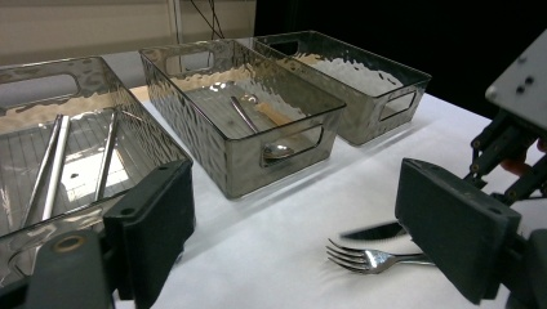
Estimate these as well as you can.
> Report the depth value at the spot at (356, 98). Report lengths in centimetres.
35.3
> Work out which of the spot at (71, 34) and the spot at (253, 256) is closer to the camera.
spot at (253, 256)
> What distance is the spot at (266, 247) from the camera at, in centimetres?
24.8
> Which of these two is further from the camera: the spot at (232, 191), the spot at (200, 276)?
spot at (232, 191)
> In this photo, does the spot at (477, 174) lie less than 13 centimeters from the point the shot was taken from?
no
